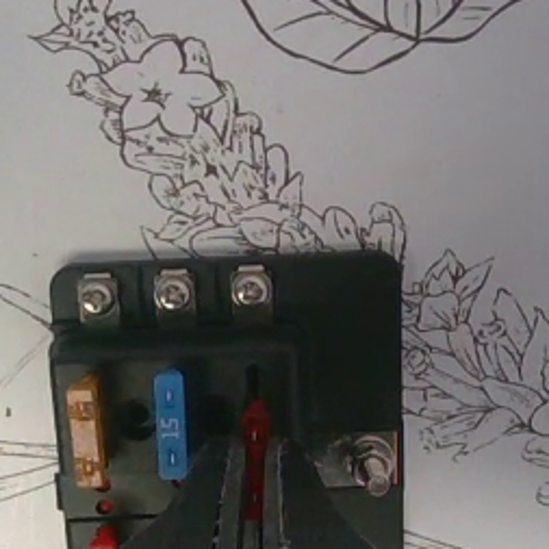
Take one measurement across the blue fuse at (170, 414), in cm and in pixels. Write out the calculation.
Physical size: about 2.1 cm
Opposite edges: (168, 370), (174, 482)
Size in pixels = sqrt((174 - 168)^2 + (482 - 370)^2) = 112 px
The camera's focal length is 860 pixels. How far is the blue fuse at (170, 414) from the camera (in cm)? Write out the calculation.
Depth = focal length * physical size / size in pixels = 860 * 2.1 / 112 = 16.1 cm
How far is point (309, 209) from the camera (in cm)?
17.3
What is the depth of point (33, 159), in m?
0.170
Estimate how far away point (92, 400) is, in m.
0.160
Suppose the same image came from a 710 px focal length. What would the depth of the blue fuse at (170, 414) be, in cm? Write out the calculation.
Depth = focal length * physical size / size in pixels = 710 * 2.1 / 112 = 13.3 cm
